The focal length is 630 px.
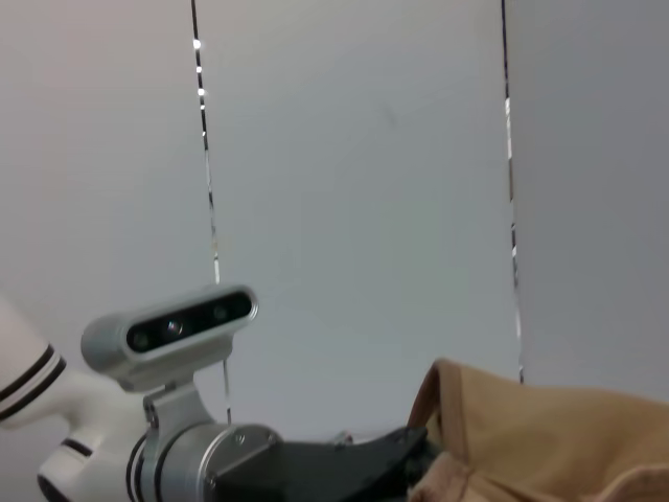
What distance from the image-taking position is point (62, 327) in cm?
75.3

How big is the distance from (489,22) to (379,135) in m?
0.205

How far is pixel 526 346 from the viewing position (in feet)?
2.860

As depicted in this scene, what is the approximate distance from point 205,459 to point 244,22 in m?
0.602

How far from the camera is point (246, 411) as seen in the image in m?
0.810

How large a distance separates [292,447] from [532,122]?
0.621m

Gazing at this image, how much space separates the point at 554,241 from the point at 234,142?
410 mm

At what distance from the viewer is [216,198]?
77.5 cm

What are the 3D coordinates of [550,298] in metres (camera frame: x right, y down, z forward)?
(0.264, 0.058, 0.805)

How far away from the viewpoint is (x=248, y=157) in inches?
30.65

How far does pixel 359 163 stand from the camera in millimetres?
807

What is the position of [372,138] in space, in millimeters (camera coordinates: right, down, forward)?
(40, -145, 807)

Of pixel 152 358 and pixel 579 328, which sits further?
pixel 579 328

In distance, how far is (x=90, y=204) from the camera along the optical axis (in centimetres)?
74.6

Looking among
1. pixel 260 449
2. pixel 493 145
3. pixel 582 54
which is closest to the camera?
pixel 260 449

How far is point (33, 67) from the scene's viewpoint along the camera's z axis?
71.9 centimetres

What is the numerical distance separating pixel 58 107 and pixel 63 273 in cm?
19.1

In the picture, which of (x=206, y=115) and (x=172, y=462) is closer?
(x=172, y=462)

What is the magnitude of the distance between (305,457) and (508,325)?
641 millimetres

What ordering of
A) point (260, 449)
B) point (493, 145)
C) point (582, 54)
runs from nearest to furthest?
point (260, 449), point (582, 54), point (493, 145)

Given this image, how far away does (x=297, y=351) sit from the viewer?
81.6 centimetres

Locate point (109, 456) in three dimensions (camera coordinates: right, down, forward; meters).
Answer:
(-0.142, 0.125, 0.390)

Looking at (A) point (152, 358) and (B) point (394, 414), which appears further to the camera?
(B) point (394, 414)
